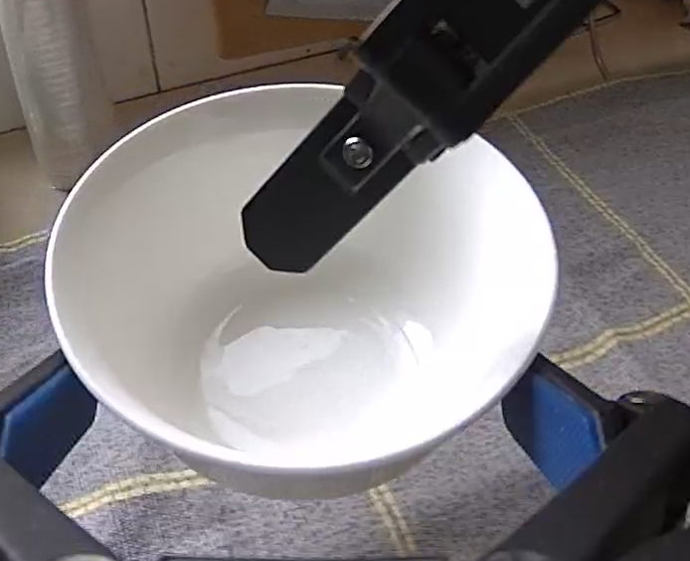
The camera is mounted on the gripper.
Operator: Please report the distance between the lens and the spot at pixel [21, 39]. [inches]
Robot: About 12.2 in
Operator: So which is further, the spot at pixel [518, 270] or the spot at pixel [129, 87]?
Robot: The spot at pixel [129, 87]
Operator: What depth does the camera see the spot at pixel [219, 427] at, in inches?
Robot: About 6.2 in
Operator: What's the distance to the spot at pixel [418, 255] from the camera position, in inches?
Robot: About 7.0 in
